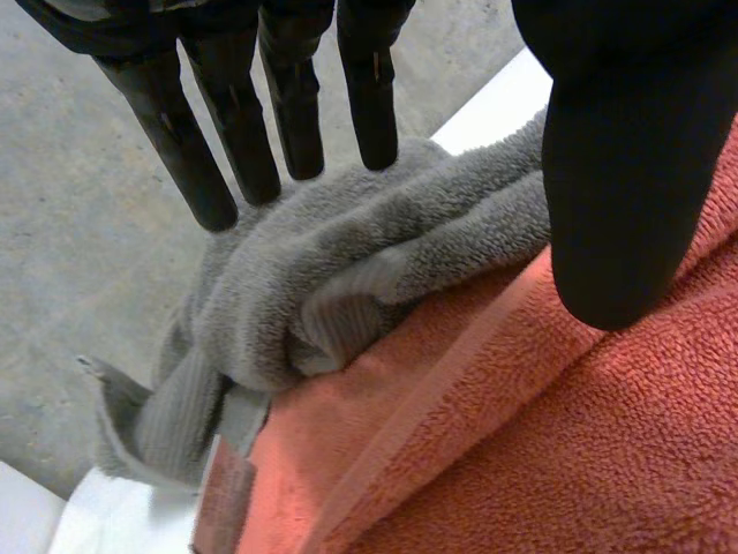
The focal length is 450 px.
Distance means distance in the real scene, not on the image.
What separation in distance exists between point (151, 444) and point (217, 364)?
2.28 inches

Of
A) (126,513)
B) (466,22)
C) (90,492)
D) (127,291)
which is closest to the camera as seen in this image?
(126,513)

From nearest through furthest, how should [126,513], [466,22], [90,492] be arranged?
[126,513], [90,492], [466,22]

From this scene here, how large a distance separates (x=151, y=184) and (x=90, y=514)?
0.308 metres

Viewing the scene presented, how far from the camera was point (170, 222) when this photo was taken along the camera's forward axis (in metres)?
0.479

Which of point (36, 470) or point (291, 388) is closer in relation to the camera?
point (291, 388)

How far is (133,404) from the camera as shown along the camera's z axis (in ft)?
0.863

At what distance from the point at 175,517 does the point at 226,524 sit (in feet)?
0.330

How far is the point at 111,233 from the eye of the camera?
1.500 feet

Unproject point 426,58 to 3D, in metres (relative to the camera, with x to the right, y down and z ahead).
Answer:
(0.073, -0.292, 0.590)

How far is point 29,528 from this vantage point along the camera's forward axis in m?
0.376

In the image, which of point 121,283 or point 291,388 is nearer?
point 291,388

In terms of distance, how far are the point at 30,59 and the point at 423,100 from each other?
1.396 feet

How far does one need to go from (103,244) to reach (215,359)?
0.945ft

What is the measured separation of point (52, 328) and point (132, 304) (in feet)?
0.243

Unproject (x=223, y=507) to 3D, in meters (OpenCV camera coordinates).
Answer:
(-0.060, 0.092, 0.183)

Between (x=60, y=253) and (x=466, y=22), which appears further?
(x=466, y=22)

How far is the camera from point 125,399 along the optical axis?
25.8 centimetres

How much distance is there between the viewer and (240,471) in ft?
0.663

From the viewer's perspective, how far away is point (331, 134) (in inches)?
21.44

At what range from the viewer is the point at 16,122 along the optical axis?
417mm

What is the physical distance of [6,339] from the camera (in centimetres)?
42.9

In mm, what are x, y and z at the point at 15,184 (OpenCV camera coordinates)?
(-333, -91, 421)
